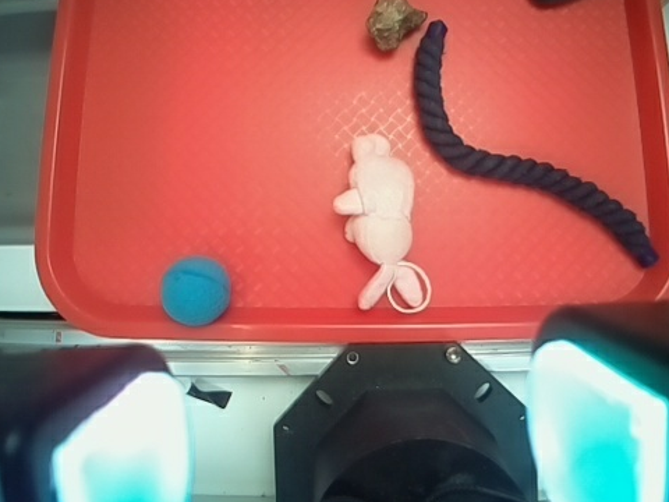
> If detections are sorted by top-left-origin y in ascending order, which comes first, the rock or the plush?
the rock
> If you could just squeeze the rock through an opening, would the red tray seen at (219,59) make it through that same opening?
no
> Suppose the rock gets the label 'larger item' and the red tray seen at (219,59) gets 'smaller item'. Is that labeling mistaken?
yes
> Rejecting the object shown higher in the frame, which of the rock or the plush would be chosen?
the plush
> Suppose the left side of the image were blacked out. Would the part of the red tray seen at (219,59) be hidden?
yes
